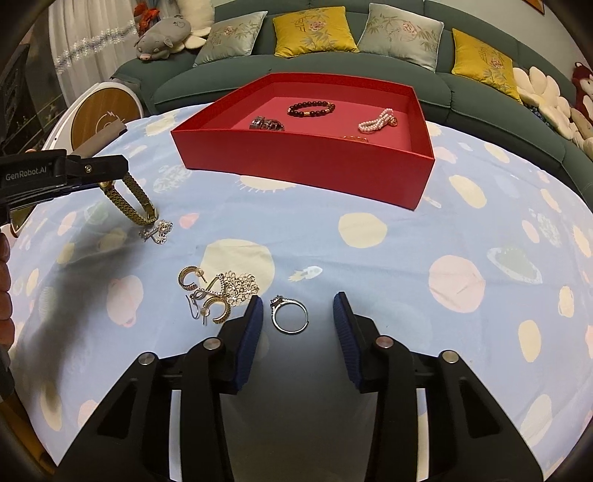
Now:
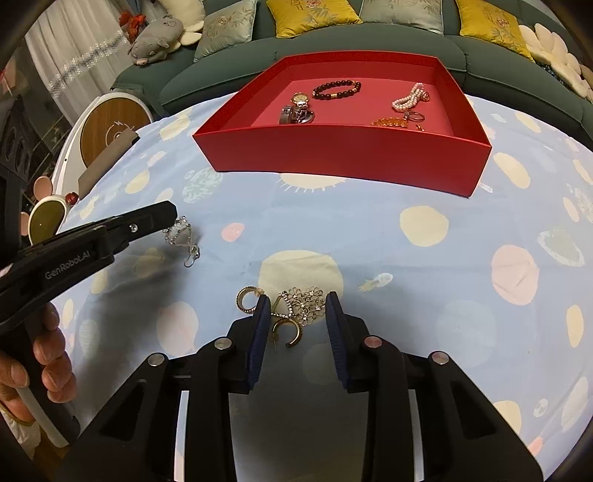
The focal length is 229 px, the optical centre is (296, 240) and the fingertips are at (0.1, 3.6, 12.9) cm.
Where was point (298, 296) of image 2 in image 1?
[232, 279]
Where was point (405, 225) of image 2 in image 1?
[343, 228]
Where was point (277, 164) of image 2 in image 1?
[239, 167]
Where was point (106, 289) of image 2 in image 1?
[70, 260]
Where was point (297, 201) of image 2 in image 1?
[249, 199]
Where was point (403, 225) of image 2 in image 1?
[341, 228]
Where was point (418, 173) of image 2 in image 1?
[366, 184]
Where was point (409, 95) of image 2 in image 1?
[377, 119]
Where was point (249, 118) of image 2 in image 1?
[225, 125]
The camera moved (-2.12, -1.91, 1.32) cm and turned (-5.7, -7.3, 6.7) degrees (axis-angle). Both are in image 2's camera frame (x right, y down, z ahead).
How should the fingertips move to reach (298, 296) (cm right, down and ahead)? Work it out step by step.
Same point in image 1: (232, 279)
Lens distortion: small
With the camera's turn undone = (232, 279) rotated by (5.7, 7.3, -6.7) degrees = (267, 260)
Disparity in y = 260 - 296 = -36 px
Pixels from centre = 260 - 240 = 20 px
Depth = (focal length × move down - pixels from centre × move ahead) / disparity = (229 × (-1.91) - 20 × 1.32) / (-36) = (-437.39 - 26.4) / (-36) = -463.79 / (-36) = 12.9 cm
Right of the camera = (x - centre x) × depth / focal length = (298 - 296) × 12.9 / 229 = 0.1 cm
Down from the camera = (y - centre y) × depth / focal length = (296 - 240) × 12.9 / 229 = 3.2 cm
From the fingertips = (right, down, depth) - fingertips = (0.1, 3.2, 12.9) - (0.1, 3.6, 12.9) = (0.0, -0.4, 0.0) cm
Between the fingers? yes
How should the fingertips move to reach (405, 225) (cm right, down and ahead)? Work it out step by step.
Same point in image 1: (343, 228)
Lens distortion: too large to triangulate
Depth by eye ≈ 13.9 cm
Right of the camera ≈ 7.2 cm
Down from the camera ≈ -1.0 cm
From the fingertips = (right, down, depth) - fingertips = (7.2, -1.0, 13.9) - (0.1, 3.6, 12.9) = (7.1, -4.6, 1.0) cm
Between the fingers? no
